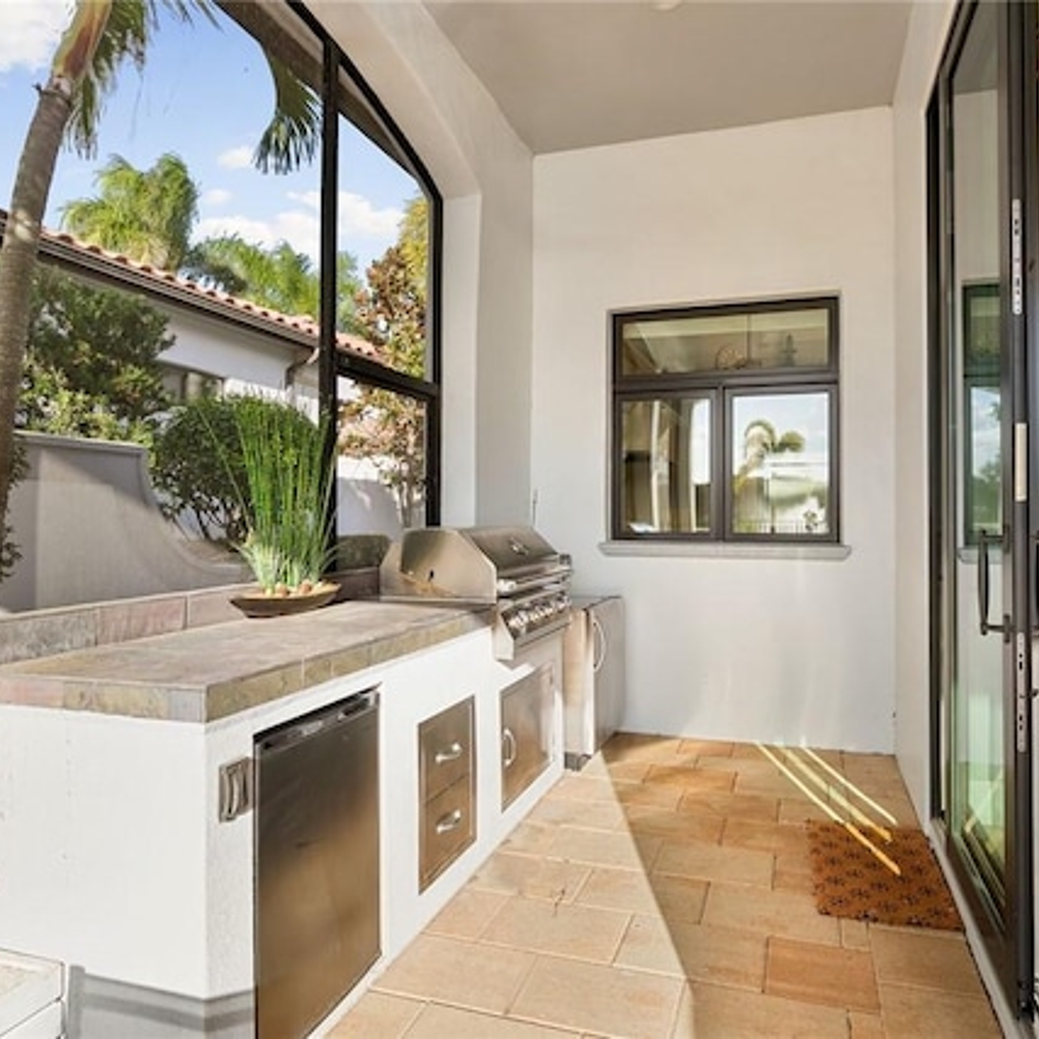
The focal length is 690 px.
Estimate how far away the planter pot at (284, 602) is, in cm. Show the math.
Edge pixels: (229, 602), (337, 593)
True size ≈ 34.5 cm
Size in the image = √((337 − 229)² + (602 − 593)²) = 108 px
Distance from the camera = focal length × true size ÷ size in the image = 690 × 34.5 ÷ 108 = 220.4 cm
